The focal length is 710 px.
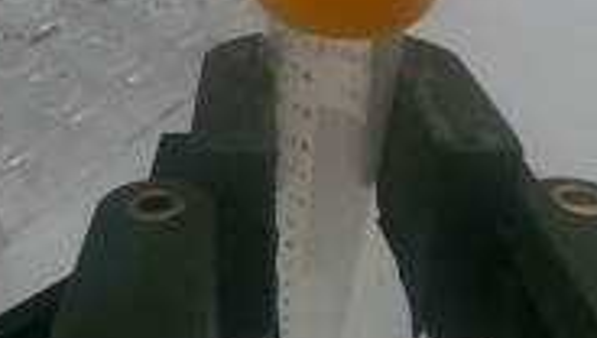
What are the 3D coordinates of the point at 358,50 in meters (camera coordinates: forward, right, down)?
(0.069, 0.006, -0.012)

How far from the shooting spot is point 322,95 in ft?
0.24

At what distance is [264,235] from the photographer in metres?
0.08

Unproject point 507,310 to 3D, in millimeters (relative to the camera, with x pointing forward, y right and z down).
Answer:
(82, 23, 16)

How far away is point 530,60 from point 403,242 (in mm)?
214

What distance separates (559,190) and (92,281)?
49mm

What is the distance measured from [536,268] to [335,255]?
0.115 ft

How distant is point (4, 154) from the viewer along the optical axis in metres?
0.20

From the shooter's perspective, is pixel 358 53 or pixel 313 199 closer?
pixel 358 53

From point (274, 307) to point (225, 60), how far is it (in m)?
0.03

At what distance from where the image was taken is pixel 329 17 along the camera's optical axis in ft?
0.20

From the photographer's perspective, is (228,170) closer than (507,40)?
Yes

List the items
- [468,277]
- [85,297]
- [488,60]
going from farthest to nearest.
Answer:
1. [488,60]
2. [468,277]
3. [85,297]

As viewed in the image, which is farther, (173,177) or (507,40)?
(507,40)

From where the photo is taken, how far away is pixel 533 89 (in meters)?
0.27

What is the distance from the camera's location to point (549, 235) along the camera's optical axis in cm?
7.0

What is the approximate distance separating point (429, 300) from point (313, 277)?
0.95 inches

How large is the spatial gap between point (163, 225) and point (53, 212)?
17.5 centimetres

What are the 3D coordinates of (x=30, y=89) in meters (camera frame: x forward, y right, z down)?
(0.201, -0.078, -0.023)

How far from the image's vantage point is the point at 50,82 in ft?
0.68

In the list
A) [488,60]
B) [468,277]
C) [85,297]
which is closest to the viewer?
[85,297]

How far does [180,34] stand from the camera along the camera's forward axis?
241 millimetres

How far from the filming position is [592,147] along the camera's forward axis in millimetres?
255
